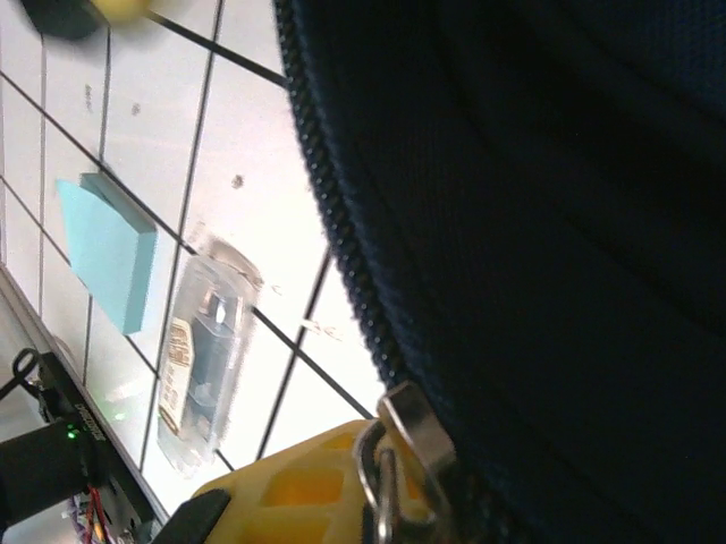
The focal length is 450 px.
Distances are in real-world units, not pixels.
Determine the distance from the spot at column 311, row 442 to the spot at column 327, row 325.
Around 0.107 m, point to point.
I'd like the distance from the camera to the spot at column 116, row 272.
Somewhere near 0.281 m.
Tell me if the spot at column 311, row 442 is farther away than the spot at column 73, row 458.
Nope.
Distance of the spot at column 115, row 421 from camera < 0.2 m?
Nope.
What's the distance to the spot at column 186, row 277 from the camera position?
The spot at column 186, row 277 sits about 0.224 m away.
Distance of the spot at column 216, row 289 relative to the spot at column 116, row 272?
Around 0.108 m.
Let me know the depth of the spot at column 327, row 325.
It's about 0.184 m away.
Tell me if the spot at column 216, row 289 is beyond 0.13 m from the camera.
Yep.
